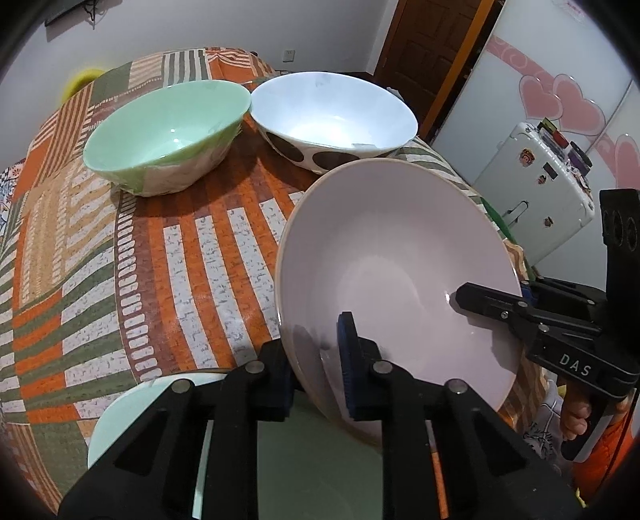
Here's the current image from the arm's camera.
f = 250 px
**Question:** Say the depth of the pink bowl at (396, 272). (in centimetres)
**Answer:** about 16.0cm

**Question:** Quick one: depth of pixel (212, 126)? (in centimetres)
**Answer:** about 18.0cm

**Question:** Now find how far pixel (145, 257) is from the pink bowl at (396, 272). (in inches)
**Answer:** about 6.7in

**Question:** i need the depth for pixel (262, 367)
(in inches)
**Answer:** about 3.0in

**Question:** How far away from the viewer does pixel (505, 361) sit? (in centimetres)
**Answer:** about 11.0cm

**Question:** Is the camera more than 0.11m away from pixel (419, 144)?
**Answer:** yes

